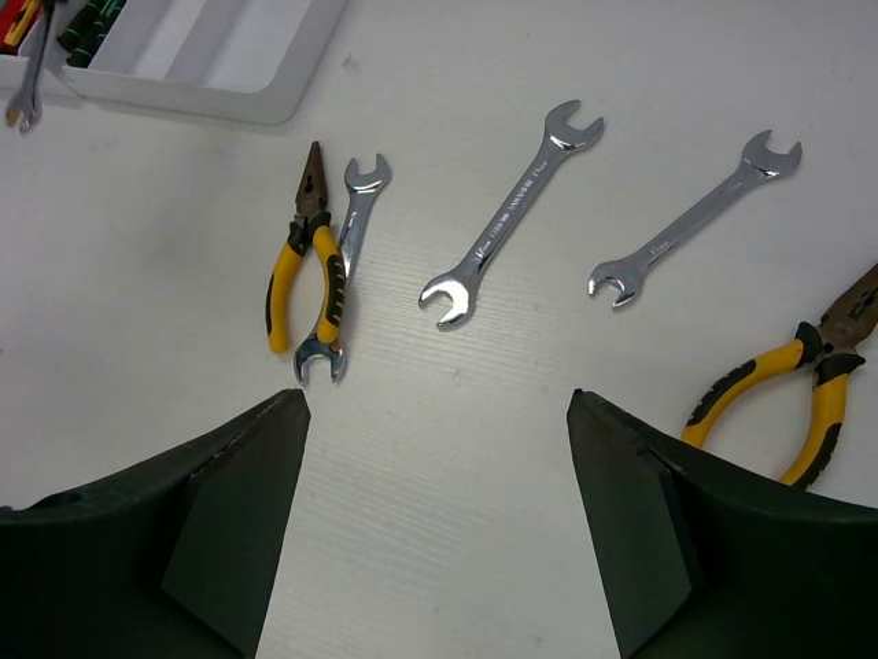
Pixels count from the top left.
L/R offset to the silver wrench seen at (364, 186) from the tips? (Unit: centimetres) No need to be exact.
left: 5 cm
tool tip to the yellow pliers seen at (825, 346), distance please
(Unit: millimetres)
approximately 242 mm
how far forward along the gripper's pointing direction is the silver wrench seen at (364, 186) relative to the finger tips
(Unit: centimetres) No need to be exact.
approximately 24 cm
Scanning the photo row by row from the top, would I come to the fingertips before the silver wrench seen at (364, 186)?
no
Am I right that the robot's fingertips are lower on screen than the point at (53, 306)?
yes
